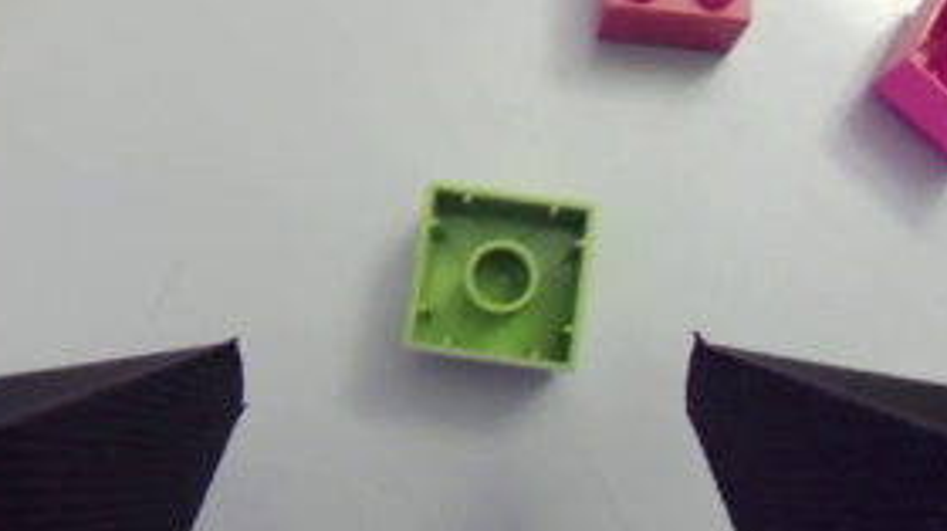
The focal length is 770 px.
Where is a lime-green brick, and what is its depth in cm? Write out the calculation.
Position in the image: (505, 241)
Edge pixels: (416, 264), (584, 289)
Size in pixels = sqrt((584 - 416)^2 + (289 - 264)^2) = 170 px
Physical size ≈ 3.2 cm
Distance from the camera = focal length * physical size / size in pixels = 770 * 3.2 / 170 = 14.5 cm
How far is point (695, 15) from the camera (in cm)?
15.2
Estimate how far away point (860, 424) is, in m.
0.066
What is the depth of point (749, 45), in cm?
16.7
